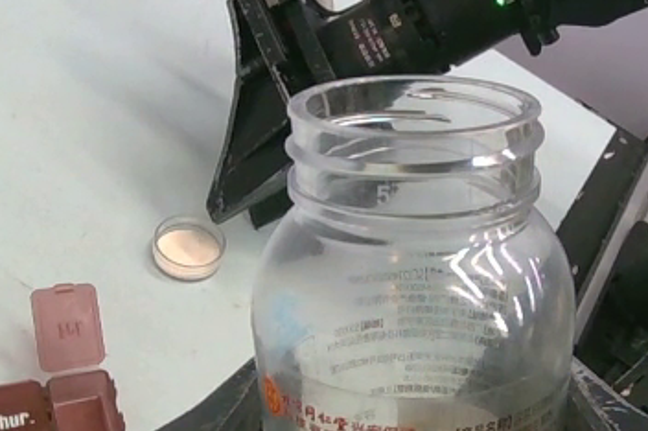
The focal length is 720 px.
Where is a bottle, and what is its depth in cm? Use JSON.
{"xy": [413, 299], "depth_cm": 10.2}
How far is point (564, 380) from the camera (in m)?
0.117
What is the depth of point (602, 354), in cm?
48.9
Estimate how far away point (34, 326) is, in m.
0.361
